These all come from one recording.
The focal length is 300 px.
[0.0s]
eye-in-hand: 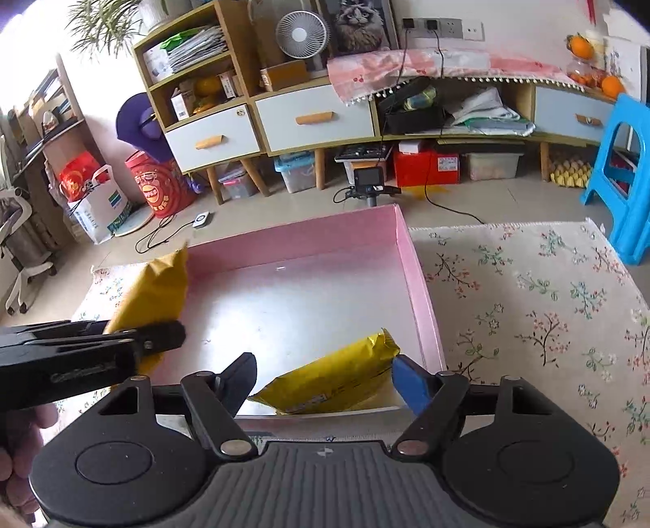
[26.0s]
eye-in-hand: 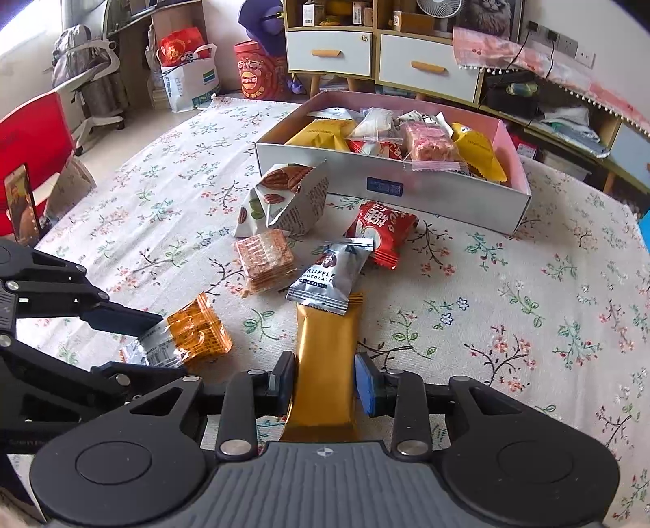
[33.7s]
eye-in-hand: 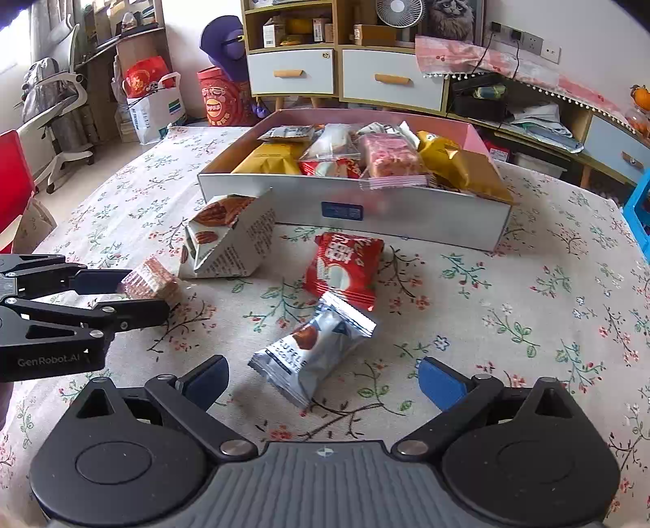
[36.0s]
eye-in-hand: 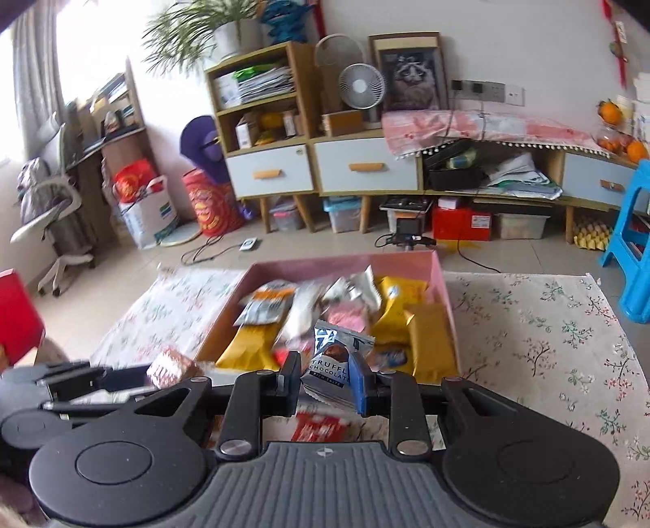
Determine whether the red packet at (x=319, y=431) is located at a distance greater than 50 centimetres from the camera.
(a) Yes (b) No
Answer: b
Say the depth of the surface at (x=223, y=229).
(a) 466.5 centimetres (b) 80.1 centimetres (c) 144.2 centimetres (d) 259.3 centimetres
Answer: c
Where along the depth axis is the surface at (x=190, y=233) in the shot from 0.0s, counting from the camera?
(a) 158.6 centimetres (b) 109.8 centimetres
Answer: b
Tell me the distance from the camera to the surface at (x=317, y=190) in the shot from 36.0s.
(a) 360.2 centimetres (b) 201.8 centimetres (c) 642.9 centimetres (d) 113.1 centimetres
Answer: d
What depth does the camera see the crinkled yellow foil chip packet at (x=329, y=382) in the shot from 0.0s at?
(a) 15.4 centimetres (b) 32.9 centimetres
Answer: a
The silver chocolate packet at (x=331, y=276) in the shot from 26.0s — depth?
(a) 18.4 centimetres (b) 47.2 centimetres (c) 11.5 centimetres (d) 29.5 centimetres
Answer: a
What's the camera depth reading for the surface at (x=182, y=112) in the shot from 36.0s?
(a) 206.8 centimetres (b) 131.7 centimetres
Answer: b
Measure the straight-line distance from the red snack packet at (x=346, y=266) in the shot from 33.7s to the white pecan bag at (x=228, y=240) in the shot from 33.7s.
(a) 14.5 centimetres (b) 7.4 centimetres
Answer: b
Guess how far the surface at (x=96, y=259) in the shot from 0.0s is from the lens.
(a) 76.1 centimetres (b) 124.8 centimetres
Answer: b
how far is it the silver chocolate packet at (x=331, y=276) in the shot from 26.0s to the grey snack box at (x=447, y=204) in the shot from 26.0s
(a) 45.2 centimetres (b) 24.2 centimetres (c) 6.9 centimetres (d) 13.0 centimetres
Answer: d
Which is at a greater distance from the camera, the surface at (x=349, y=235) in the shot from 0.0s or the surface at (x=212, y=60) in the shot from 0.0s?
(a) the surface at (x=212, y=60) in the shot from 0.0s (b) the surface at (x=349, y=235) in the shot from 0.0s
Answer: a
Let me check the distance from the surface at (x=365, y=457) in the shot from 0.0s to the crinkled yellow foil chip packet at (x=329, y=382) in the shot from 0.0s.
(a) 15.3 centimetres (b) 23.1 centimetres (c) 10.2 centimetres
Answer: c
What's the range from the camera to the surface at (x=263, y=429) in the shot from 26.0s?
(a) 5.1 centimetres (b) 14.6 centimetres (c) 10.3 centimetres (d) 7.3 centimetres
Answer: b
